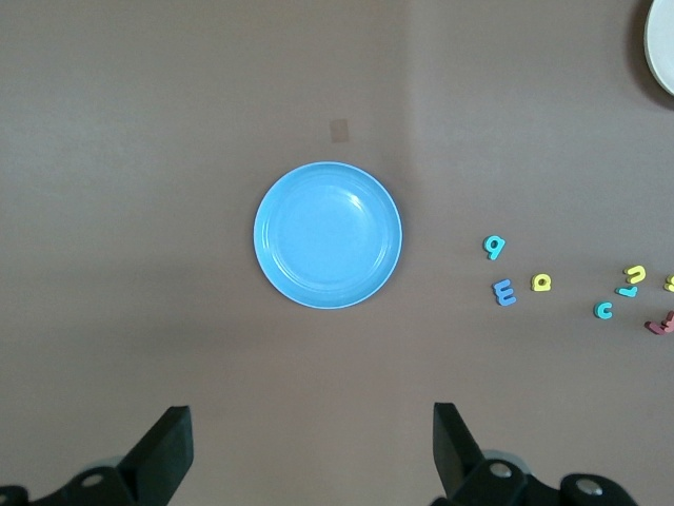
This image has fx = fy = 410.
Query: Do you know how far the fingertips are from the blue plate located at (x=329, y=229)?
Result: 41.3 cm
